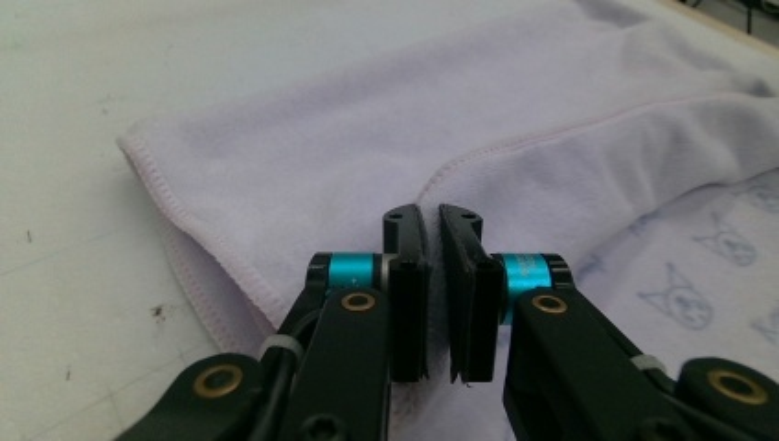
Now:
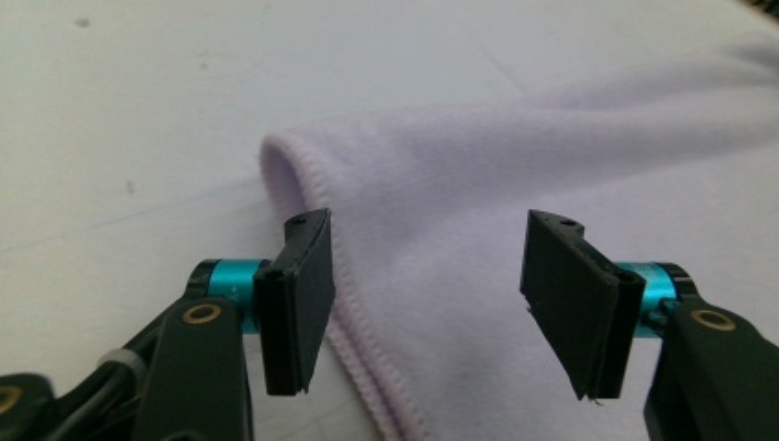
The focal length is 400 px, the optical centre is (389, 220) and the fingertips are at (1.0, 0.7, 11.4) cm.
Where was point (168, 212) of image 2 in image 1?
[68, 254]
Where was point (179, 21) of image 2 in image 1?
[80, 70]
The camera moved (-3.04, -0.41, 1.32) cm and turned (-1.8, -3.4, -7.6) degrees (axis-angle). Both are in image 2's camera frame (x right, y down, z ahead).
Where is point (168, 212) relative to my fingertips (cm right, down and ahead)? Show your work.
Same point in image 1: (68, 254)
Lens distortion: small
With the camera's turn undone = (68, 254) rotated by (1.8, 3.4, 7.6) degrees = (105, 201)
Parallax in x = 105 - 168 = -63 px
Pixels from centre = 105 - 389 = -284 px
Depth = (focal length * move right - pixels from centre * move ahead) / parallax = (400 * (-3.04) - (-284) * 1.32) / (-63) = (-1216 - (-374.88)) / (-63) = -841.12 / (-63) = 13.4 cm
Right of the camera = (x - centre x) * depth / focal length = (168 - 389) * 13.4 / 400 = -7.4 cm
Down from the camera = (y - centre y) * depth / focal length = (212 - 220) * 13.4 / 400 = -0.3 cm
From the fingertips = (right, down, depth) - fingertips = (-7.4, -0.3, 13.4) - (1.0, 0.7, 11.4) = (-8.4, -1.0, 2.0) cm
Between the fingers? no
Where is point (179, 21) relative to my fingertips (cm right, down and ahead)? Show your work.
Same point in image 1: (80, 70)
Lens distortion: small
With the camera's turn undone = (80, 70) rotated by (1.8, 3.4, 7.6) degrees = (135, 25)
Parallax in x = 135 - 179 = -44 px
Pixels from centre = 135 - 389 = -254 px
Depth = (focal length * move right - pixels from centre * move ahead) / parallax = (400 * (-3.04) - (-254) * 1.32) / (-44) = (-1216 - (-335.28)) / (-44) = -880.72 / (-44) = 20.0 cm
Right of the camera: about -10.6 cm
Down from the camera: about -10.0 cm
From the fingertips = (right, down, depth) - fingertips = (-10.6, -10.0, 20.0) - (1.0, 0.7, 11.4) = (-11.6, -10.7, 8.6) cm
Between the fingers? no
